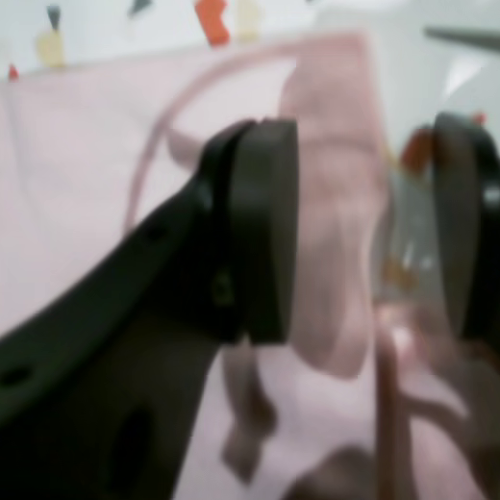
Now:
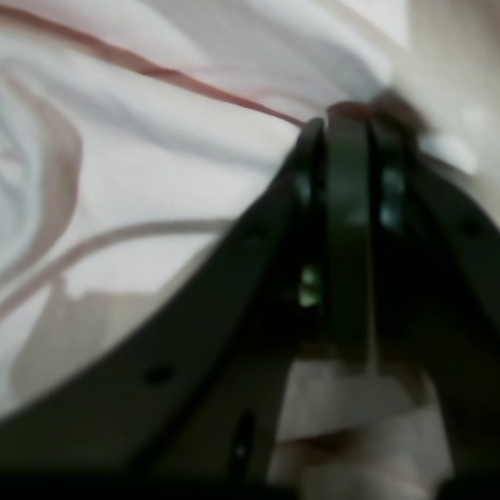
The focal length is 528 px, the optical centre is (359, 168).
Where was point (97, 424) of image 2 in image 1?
on the gripper
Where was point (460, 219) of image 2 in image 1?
on the gripper
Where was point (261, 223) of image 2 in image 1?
on the gripper
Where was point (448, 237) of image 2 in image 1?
on the gripper
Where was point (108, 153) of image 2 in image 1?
out of view
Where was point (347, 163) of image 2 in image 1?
moved
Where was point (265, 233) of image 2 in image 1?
on the gripper
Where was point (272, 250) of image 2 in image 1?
on the gripper
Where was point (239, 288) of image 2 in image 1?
on the gripper
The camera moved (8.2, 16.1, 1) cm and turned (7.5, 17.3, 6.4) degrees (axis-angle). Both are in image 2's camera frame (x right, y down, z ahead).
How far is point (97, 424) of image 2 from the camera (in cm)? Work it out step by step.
In image 1: it moves with the camera, so can't triangulate
Estimated depth ~ 5.0 cm
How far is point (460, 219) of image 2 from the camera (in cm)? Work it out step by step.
In image 1: it moves with the camera, so can't triangulate
Estimated depth ~ 8.4 cm
